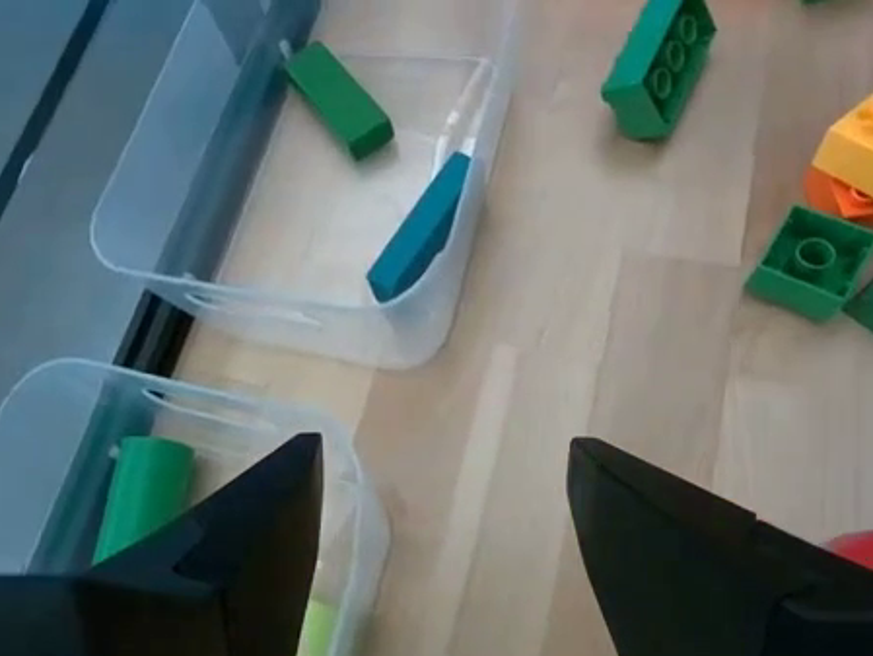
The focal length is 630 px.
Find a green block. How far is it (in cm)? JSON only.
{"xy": [809, 269], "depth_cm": 23.7}
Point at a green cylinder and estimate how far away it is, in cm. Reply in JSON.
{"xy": [154, 475], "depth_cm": 26.3}
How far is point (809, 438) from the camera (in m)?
0.23
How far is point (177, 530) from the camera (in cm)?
7.1
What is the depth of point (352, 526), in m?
0.26
